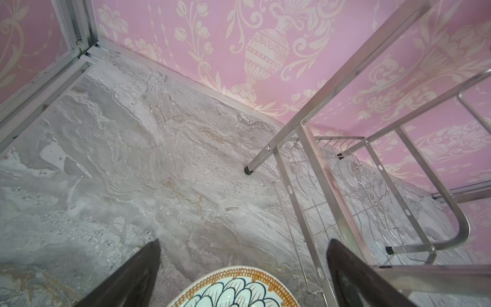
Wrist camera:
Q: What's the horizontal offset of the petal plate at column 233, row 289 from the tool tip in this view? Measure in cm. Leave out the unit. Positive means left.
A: 1.0
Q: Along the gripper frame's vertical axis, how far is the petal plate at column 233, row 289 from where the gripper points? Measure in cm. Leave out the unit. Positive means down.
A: 12.6
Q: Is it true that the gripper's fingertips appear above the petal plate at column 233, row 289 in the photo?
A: yes
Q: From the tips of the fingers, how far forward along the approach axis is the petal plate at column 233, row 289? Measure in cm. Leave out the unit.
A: 4.4
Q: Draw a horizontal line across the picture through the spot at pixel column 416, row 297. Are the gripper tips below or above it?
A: above
